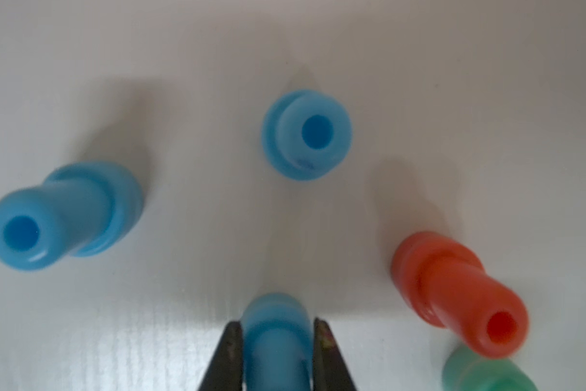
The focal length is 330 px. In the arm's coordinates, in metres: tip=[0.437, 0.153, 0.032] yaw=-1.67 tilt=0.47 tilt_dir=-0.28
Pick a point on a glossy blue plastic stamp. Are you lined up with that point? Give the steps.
Glossy blue plastic stamp: at (276, 378)
Going straight down, the gripper lands at: (280, 344)
Gap right in the image ≈ -0.003 m
Gap up in the image ≈ 0.000 m
Image right, in the arm's axes = (cos(yaw), sin(yaw)) = (cos(-1.67), sin(-1.67)) = (-0.099, -0.995)
Image up, in the arm's axes = (-sin(yaw), cos(yaw)) = (0.995, -0.099)
Move = gap right · image right + gap up · image up = -0.003 · (-0.099, -0.995) + 0.000 · (0.995, -0.099) = (0.000, 0.003) m
New position = tip + move = (0.437, 0.153) + (0.000, 0.003) = (0.437, 0.156) m
Distance to move = √(0.000² + 0.003²) = 0.003 m
Lined up (within 0.02 m)? 0.003 < 0.02, so yes
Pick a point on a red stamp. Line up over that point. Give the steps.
Red stamp: at (457, 291)
Going straight down, the gripper lands at: (280, 344)
Gap right in the image ≈ 0.051 m
Gap up in the image ≈ 0.015 m
Image right, in the arm's axes = (cos(yaw), sin(yaw)) = (cos(-1.67), sin(-1.67)) = (-0.099, -0.995)
Image up, in the arm's axes = (-sin(yaw), cos(yaw)) = (0.995, -0.099)
Move = gap right · image right + gap up · image up = 0.051 · (-0.099, -0.995) + 0.015 · (0.995, -0.099) = (0.010, -0.052) m
New position = tip + move = (0.437, 0.153) + (0.010, -0.052) = (0.447, 0.101) m
Distance to move = √(0.010² + (-0.052)²) = 0.053 m
Lined up already (within 0.02 m)? 0.053 ≥ 0.02, so no
